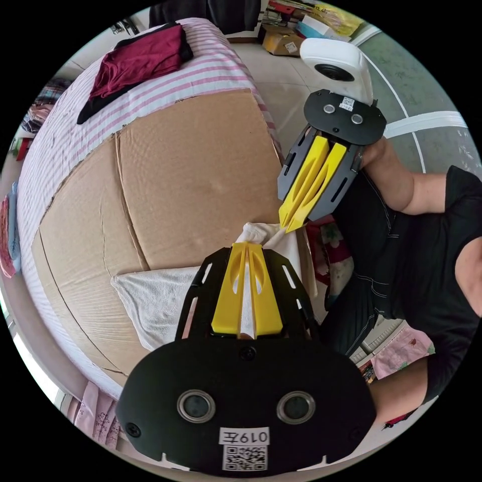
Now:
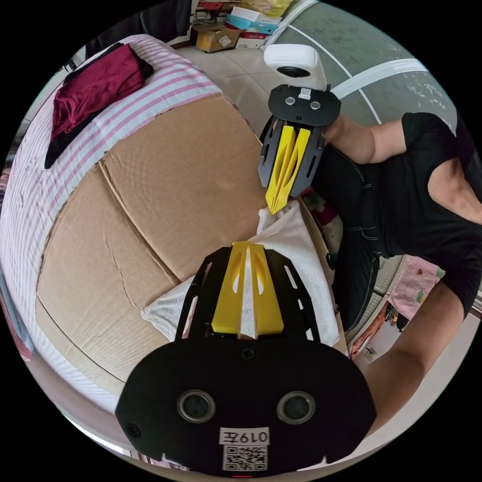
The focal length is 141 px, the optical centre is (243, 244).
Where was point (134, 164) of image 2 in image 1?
[142, 143]
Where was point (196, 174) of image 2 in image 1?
[192, 168]
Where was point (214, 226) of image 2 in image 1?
[192, 226]
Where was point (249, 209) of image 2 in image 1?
[236, 219]
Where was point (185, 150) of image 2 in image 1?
[189, 141]
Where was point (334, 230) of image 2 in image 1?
[342, 272]
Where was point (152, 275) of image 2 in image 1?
[127, 251]
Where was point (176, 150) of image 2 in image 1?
[181, 139]
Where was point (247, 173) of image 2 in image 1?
[246, 180]
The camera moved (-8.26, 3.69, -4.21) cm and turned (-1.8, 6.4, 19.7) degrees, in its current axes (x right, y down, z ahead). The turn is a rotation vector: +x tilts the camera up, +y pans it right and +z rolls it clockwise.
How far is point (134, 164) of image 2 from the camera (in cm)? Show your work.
In image 1: (142, 143)
Lens distortion: too large to triangulate
Depth: about 23.5 cm
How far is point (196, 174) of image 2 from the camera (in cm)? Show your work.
In image 1: (192, 168)
Lens distortion: too large to triangulate
Depth: about 28.7 cm
